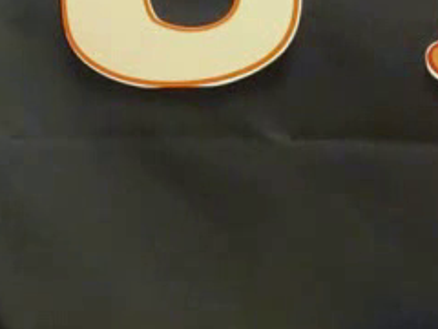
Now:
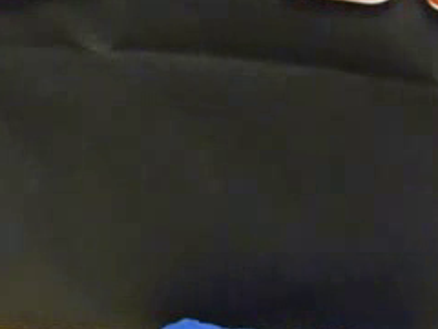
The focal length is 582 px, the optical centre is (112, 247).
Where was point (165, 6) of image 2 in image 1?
[333, 96]
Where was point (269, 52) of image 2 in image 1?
[422, 134]
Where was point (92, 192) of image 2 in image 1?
[278, 261]
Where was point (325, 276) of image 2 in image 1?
out of view
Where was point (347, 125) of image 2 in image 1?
out of view
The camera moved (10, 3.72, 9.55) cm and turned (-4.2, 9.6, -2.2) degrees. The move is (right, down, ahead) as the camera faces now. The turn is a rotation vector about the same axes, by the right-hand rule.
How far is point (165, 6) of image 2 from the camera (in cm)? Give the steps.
In image 1: (333, 96)
Lens distortion: too large to triangulate
Depth by eye ≈ 51.2 cm
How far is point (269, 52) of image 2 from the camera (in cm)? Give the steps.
In image 1: (422, 134)
Lens distortion: too large to triangulate
Depth by eye ≈ 51.3 cm
